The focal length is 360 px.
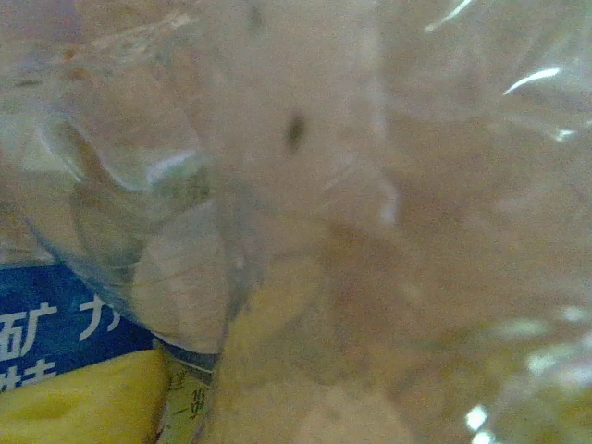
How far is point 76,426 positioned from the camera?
61 millimetres

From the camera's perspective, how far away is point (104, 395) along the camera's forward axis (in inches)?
2.73

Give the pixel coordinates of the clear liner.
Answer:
[416, 185]

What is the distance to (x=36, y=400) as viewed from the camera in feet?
0.230

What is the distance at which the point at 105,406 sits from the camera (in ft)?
0.227

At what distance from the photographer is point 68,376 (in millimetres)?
75

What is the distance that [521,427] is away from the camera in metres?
0.067

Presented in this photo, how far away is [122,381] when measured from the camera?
76 millimetres

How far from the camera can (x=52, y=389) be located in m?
0.072
